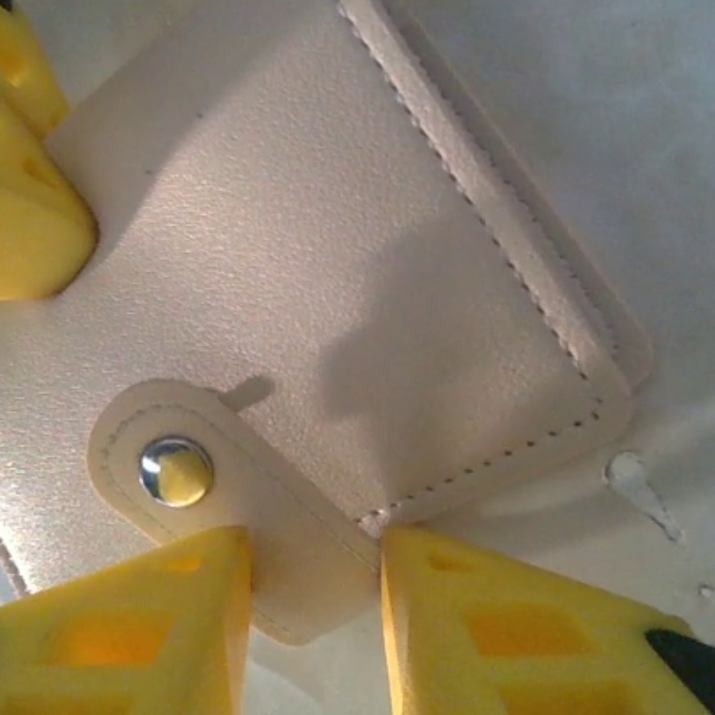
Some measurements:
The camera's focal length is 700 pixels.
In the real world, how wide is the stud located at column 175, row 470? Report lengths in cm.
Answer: 1.1 cm
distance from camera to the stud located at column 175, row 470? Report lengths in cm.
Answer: 9.6 cm
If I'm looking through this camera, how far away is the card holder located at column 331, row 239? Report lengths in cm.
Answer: 8.6 cm
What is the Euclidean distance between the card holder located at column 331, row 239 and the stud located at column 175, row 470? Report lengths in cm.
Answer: 3.9 cm
